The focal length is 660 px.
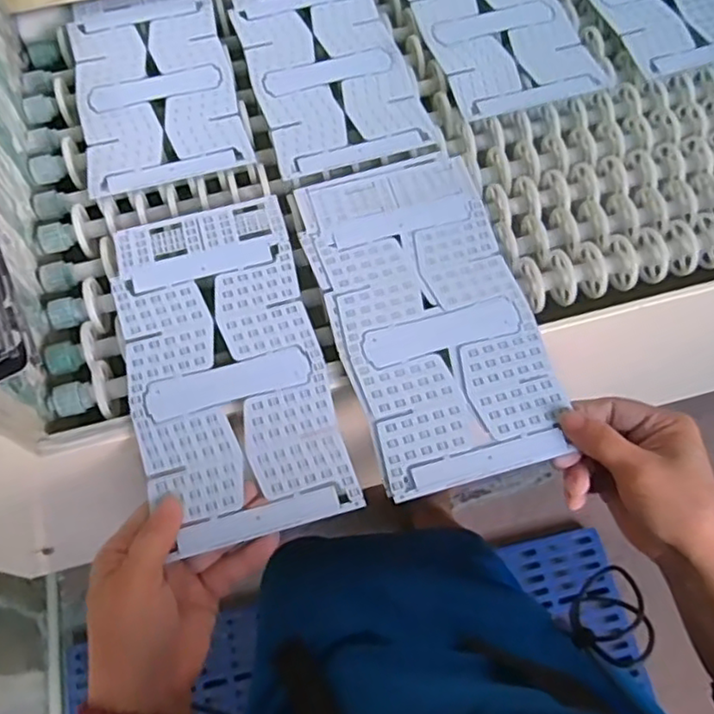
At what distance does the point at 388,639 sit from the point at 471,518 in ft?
2.55

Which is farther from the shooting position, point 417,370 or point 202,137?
point 202,137

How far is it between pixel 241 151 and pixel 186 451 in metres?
0.25

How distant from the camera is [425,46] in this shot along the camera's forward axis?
576 millimetres

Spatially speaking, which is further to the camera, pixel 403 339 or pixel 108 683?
pixel 403 339

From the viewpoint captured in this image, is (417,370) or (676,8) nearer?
(417,370)

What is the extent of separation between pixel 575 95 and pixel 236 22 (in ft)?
0.99

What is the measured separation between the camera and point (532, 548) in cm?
133.3

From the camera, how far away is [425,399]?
43.0cm

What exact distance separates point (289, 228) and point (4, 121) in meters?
0.25

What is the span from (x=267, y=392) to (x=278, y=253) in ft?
0.36

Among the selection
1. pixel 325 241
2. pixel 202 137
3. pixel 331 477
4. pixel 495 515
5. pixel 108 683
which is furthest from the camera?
pixel 495 515

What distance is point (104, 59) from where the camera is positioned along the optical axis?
56.9 cm

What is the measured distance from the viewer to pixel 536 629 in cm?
60.8

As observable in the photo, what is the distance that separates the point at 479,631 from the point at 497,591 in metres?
0.13

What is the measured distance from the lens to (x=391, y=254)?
0.48 meters

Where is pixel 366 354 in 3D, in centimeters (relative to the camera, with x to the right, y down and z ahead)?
(0.7, -0.1, 44.3)

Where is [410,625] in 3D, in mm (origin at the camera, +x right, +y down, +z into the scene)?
(55, 272, 668)

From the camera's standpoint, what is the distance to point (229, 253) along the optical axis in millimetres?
481

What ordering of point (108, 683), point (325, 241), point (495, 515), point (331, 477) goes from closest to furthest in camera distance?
point (108, 683) → point (331, 477) → point (325, 241) → point (495, 515)

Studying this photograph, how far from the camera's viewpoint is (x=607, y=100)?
0.55 metres

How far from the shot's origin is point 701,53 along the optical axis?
1.875 ft

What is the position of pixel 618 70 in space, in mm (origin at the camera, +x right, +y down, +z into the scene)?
(232, -254, 584)
